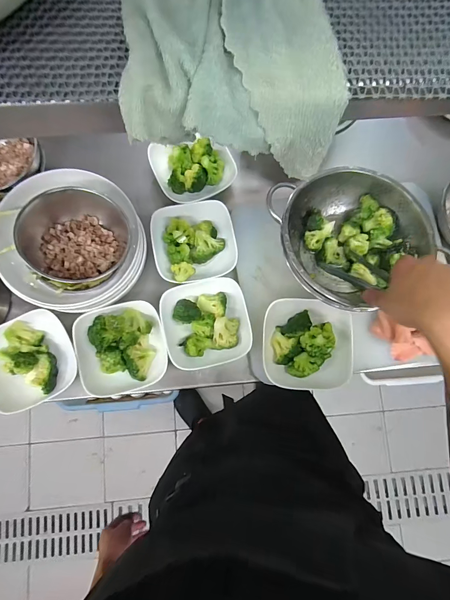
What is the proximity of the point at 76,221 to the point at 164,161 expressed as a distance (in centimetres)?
23.1

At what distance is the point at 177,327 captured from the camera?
594 millimetres

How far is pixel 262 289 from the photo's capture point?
0.583 meters

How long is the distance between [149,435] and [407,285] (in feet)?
4.324

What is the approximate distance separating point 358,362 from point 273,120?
1.602 ft

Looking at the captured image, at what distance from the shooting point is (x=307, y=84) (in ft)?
0.681

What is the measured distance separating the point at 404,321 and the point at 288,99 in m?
0.253

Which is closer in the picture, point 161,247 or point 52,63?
point 52,63

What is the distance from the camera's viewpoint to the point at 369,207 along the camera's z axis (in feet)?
1.768

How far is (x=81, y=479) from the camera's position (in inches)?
54.29

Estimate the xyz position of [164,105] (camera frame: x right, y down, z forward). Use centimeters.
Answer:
(-3.8, -12.2, 20.1)

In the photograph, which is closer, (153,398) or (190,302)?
(190,302)

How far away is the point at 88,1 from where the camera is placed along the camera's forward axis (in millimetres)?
220

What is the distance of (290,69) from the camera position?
207 mm

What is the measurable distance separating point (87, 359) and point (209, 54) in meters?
0.492

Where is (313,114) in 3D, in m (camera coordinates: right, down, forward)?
(0.060, -0.126, 0.216)

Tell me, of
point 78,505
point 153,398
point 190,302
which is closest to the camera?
point 190,302

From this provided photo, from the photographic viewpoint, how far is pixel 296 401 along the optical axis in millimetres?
689

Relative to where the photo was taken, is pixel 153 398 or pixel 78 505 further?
pixel 78 505

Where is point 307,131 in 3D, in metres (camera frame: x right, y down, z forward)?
(0.059, -0.120, 0.227)

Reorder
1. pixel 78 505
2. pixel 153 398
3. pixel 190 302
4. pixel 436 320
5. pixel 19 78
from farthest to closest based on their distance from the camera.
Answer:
pixel 78 505 > pixel 153 398 > pixel 190 302 > pixel 436 320 > pixel 19 78

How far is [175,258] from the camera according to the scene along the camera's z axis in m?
0.584

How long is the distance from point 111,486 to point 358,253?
1398 millimetres
